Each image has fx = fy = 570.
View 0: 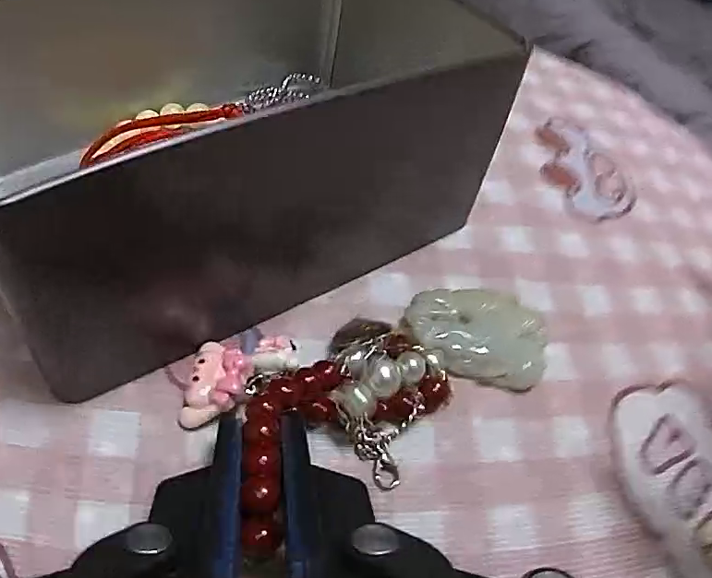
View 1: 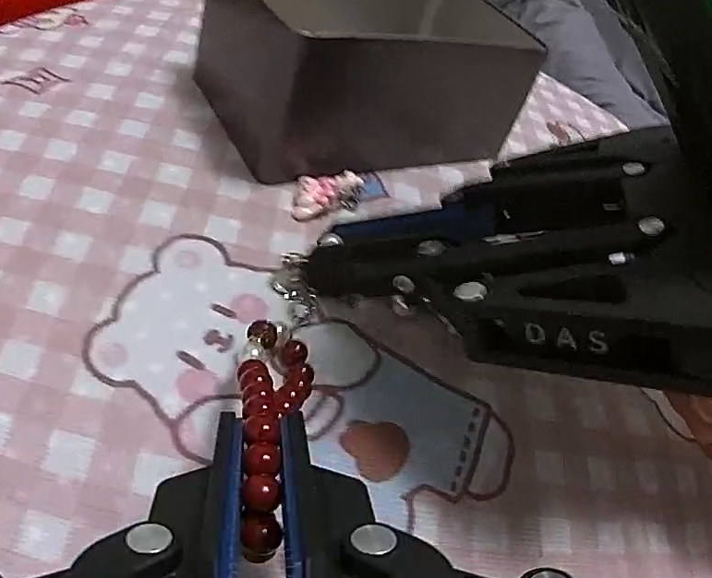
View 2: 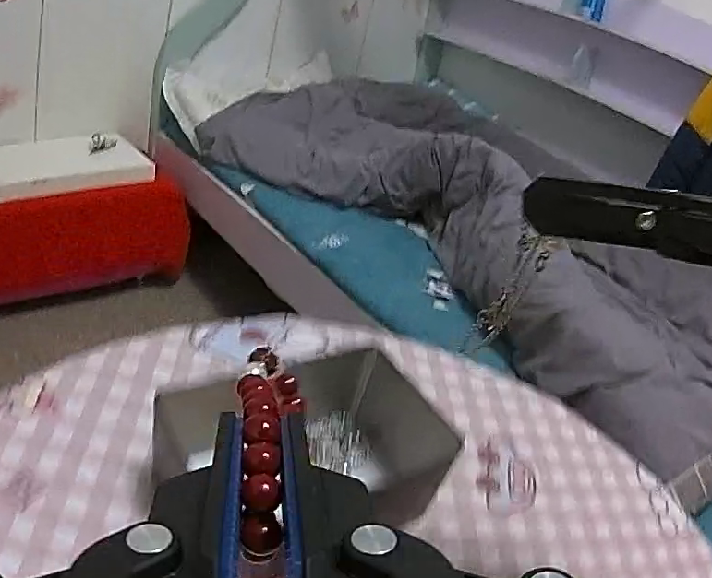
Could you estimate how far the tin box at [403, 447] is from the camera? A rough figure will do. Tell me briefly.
334 mm from the camera.

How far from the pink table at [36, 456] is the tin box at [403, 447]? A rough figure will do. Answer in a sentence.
That's roughly 218 mm.

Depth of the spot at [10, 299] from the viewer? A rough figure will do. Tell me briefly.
1289 mm or so.

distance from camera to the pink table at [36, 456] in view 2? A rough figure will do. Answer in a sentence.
The camera is 282 mm from the pink table at [36, 456] in view 2.

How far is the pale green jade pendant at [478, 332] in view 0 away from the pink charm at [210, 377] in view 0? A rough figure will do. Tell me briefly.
About 76 mm apart.

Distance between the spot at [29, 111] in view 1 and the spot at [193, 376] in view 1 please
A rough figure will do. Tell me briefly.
Close to 148 mm.

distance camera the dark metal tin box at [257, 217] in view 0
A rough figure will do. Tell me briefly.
Looks like 117 mm.

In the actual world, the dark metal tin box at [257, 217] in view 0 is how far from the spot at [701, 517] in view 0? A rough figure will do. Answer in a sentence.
They're about 150 mm apart.

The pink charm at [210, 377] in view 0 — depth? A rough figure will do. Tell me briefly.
Around 130 mm.

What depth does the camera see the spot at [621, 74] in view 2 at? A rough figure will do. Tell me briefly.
Around 1665 mm.

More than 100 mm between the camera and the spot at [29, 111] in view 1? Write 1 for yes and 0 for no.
1

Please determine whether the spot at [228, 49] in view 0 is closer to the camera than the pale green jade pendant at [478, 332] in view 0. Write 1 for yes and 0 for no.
0

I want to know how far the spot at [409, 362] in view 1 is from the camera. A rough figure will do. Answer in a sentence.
The depth is 186 mm.

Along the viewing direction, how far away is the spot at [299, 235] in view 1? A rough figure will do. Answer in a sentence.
I'd estimate 209 mm.

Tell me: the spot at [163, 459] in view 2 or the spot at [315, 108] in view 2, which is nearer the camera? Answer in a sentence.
Pretty sure it's the spot at [163, 459] in view 2.

